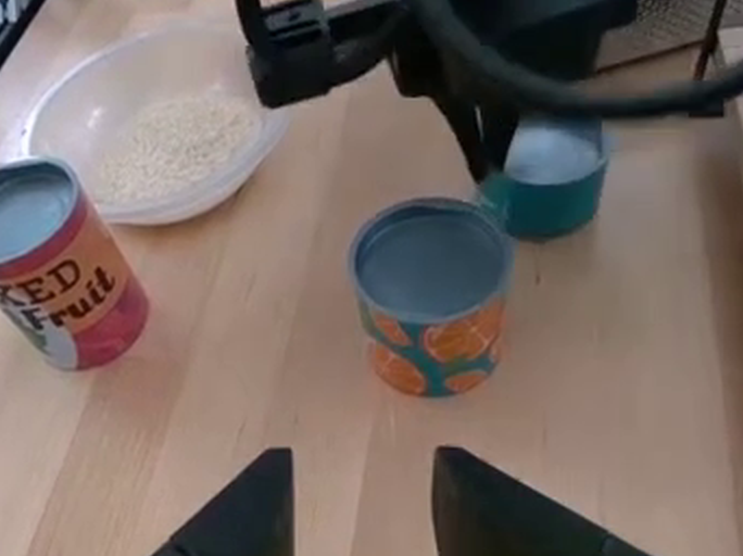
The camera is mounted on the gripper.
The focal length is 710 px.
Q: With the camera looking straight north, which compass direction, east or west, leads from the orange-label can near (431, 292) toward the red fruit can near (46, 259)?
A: west
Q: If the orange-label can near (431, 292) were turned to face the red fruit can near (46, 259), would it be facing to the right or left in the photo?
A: left
